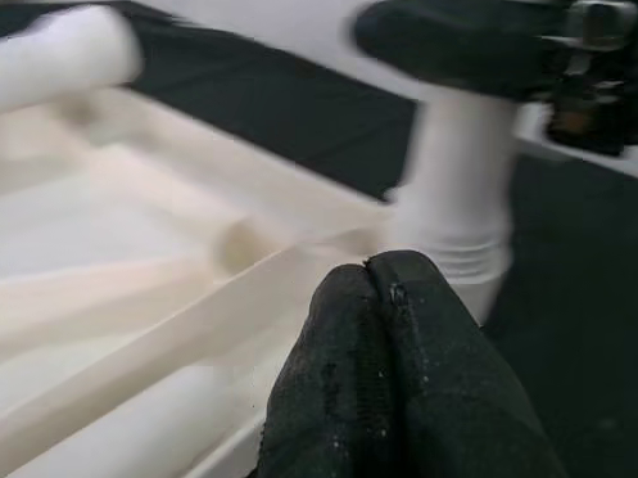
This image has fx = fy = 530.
Pixel (216, 258) or pixel (274, 427), which one's closer? Answer in JSON.
=> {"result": "pixel (274, 427)"}
For this image, determine the depth of pixel (123, 103). Answer in millimeters. Answer in JSON.
=> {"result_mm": 346}
distance from camera to pixel (200, 420) (millimeters)? Answer in JSON.
=> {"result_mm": 146}
Next: pixel (338, 274) or pixel (13, 212), which is closer to the camera? Answer in JSON.
=> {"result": "pixel (338, 274)"}
How far back from the lens is pixel (413, 305) (millimeters)? Answer in JSON.
=> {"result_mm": 73}
